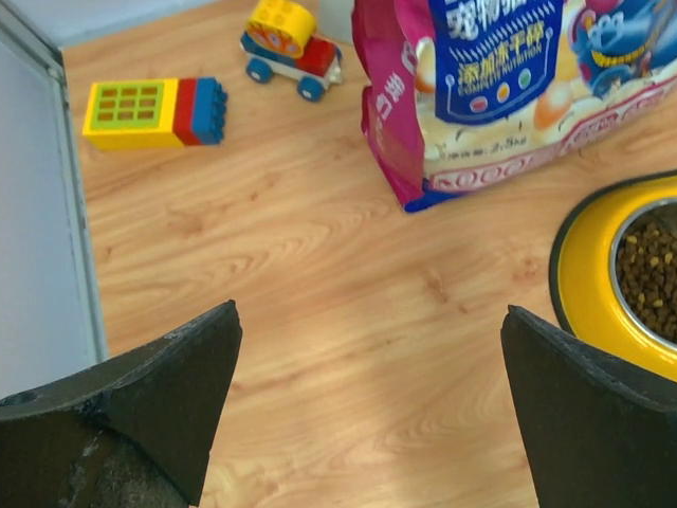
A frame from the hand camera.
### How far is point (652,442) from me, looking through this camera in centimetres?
6.6 cm

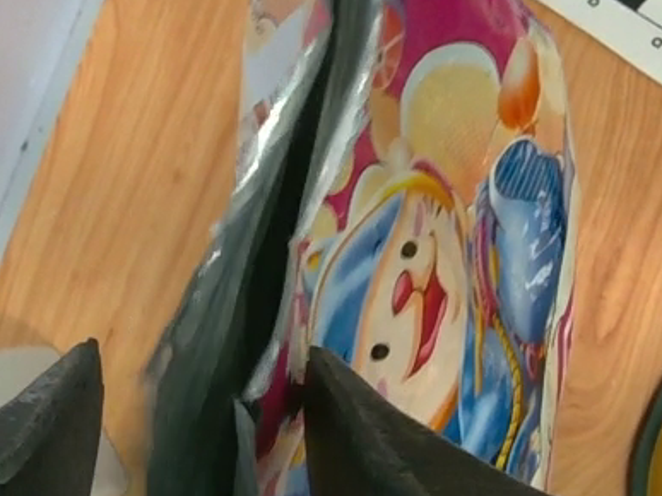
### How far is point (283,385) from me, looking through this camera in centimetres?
12.8 cm

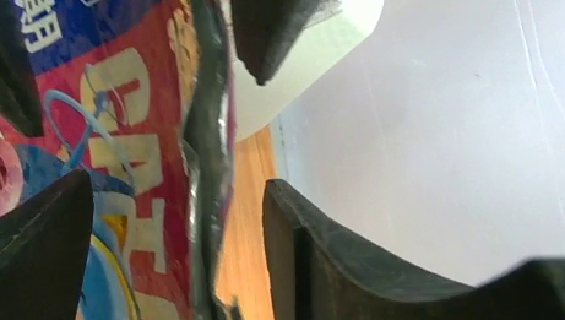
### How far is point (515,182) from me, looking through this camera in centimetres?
38.4 cm

